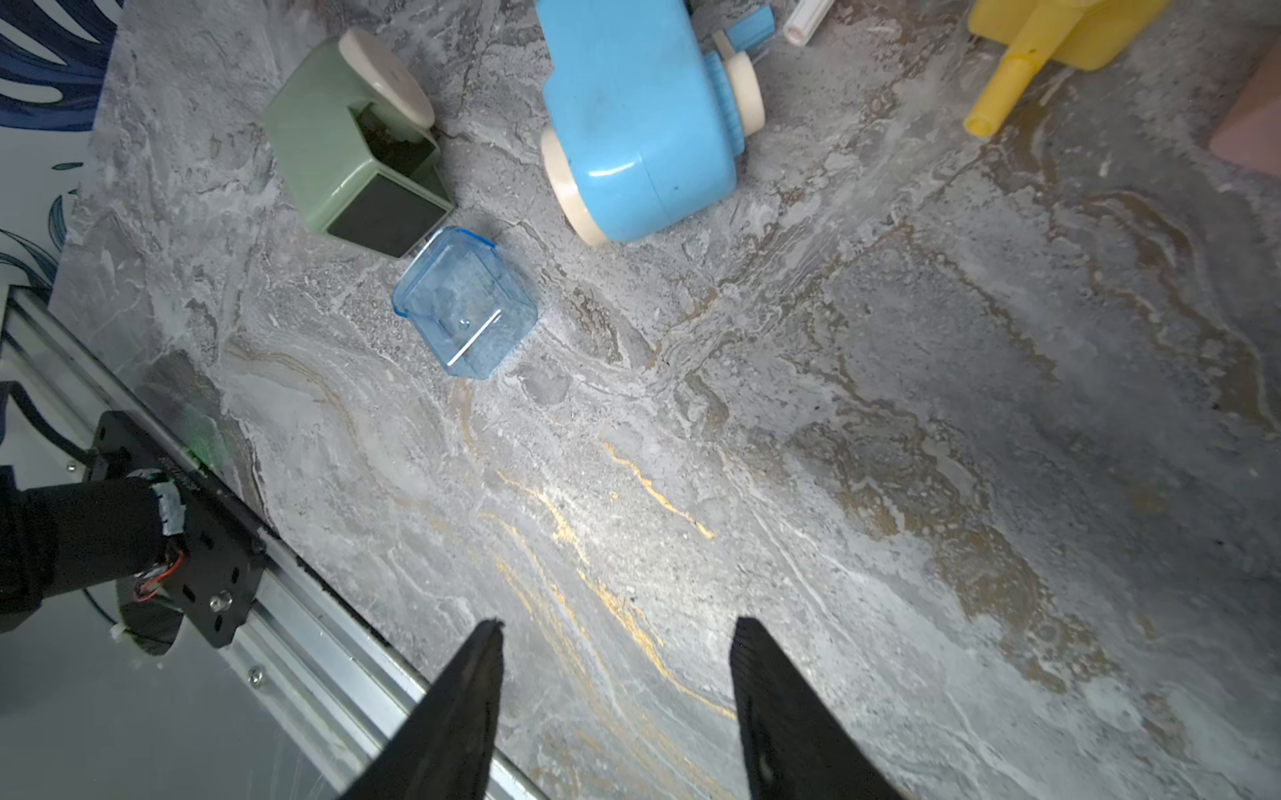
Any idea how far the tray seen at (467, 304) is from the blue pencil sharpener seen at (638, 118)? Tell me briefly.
It comes to 5.2 inches.

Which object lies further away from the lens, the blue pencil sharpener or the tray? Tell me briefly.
The tray.

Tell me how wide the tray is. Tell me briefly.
Just about 2.9 inches.

